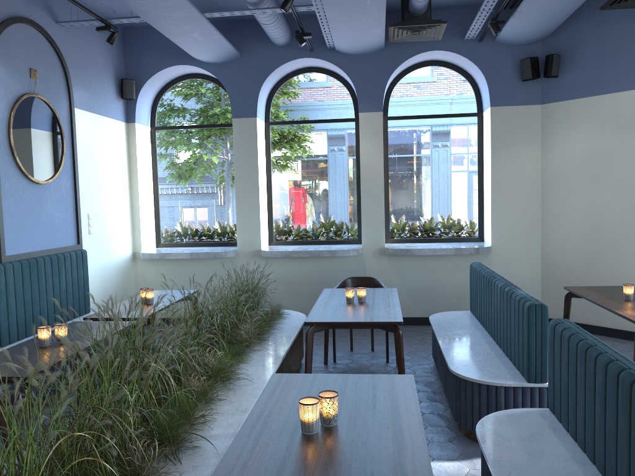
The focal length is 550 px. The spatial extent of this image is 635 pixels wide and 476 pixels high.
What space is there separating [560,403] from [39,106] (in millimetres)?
5098

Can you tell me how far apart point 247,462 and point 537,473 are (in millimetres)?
1273

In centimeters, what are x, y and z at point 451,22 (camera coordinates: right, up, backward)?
(162, 260, -664)

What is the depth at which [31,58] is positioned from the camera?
17.1ft

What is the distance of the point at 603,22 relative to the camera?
19.6 feet

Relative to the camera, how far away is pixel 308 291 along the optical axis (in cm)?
708

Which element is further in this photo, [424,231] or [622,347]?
[424,231]

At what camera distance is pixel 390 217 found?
24.2 feet

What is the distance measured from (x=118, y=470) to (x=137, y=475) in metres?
0.09

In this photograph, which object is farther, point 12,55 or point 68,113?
point 68,113

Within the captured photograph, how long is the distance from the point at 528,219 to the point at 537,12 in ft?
7.91

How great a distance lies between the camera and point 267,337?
448 centimetres

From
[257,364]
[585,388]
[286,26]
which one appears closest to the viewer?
[585,388]

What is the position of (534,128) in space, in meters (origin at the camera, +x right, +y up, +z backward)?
(2.62, 1.32, -6.62)

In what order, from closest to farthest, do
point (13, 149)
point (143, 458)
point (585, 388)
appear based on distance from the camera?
point (143, 458)
point (585, 388)
point (13, 149)

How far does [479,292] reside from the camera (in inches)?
198

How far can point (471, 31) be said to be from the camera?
21.7 feet

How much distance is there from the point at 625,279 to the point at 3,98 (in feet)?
21.1

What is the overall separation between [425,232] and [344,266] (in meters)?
1.23

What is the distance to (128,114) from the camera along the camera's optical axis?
717 cm

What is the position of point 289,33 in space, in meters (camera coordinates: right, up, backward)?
(-0.34, 2.48, -6.66)

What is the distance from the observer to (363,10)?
5.19 metres

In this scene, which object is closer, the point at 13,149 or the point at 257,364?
the point at 257,364
